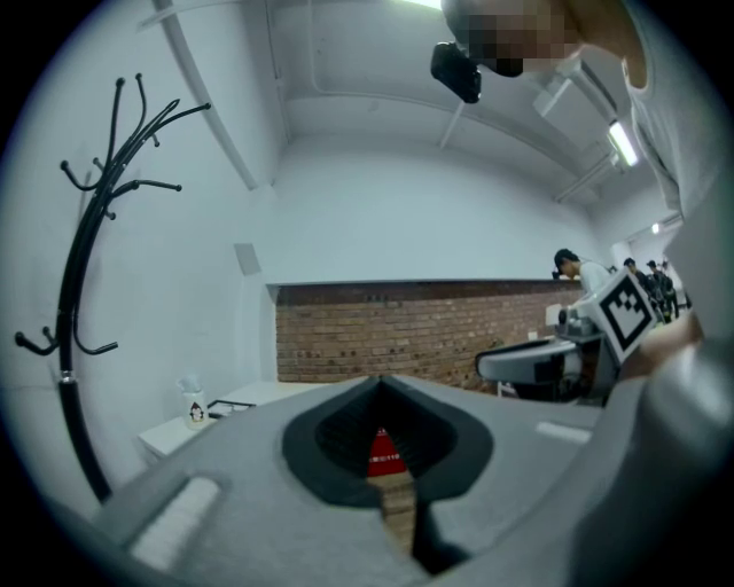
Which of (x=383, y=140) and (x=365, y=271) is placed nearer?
(x=365, y=271)

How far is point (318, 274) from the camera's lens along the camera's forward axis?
1085mm

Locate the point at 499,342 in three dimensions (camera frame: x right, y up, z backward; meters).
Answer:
(1.106, -0.445, -1.263)

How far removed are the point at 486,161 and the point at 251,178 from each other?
247.0cm

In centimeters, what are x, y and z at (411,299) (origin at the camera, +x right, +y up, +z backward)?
(29.8, -6.7, -127.2)

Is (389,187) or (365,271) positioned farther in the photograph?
(389,187)

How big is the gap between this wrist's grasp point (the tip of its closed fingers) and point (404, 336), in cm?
115.3

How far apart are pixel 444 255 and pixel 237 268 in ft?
4.655

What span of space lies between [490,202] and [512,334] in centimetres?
128.4

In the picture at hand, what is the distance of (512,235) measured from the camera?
135.0cm

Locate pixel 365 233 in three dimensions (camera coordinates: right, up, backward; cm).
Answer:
(-4.3, 40.6, -117.9)

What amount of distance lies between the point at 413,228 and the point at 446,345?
91.9cm

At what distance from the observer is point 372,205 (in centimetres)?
123.6

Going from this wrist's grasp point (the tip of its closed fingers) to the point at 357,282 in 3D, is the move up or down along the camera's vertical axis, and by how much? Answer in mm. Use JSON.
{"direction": "up", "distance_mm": 109}

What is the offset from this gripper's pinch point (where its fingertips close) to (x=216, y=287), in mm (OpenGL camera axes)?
(-829, 73, -624)

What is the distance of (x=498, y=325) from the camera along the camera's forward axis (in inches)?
51.05

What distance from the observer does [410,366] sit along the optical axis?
1162 millimetres

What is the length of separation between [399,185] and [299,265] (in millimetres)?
1036

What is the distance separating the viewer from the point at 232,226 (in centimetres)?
84.7

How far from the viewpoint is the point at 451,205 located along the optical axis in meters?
1.324

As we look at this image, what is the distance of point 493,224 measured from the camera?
134.5 cm

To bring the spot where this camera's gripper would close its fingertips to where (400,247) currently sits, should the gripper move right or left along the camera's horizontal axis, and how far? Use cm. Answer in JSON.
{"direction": "right", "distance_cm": 19.9}

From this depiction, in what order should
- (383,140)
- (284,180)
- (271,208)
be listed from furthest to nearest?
(383,140)
(284,180)
(271,208)

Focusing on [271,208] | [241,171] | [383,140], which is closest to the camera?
[241,171]

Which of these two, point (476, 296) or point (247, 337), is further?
point (476, 296)

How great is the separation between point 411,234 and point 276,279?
0.985 m

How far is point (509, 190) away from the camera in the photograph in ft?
4.951
